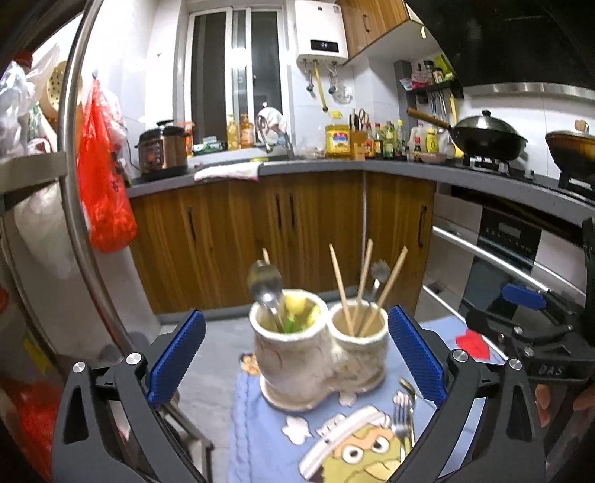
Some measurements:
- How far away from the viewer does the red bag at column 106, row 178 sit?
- 57.2 centimetres.
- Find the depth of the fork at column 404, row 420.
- 21.8 centimetres.
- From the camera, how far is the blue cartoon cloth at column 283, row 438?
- 21.5 centimetres.
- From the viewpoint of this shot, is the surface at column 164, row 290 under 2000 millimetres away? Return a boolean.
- True
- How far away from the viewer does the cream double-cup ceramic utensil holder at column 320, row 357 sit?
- 22.6 centimetres.
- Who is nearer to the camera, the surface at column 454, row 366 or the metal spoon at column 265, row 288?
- The surface at column 454, row 366.
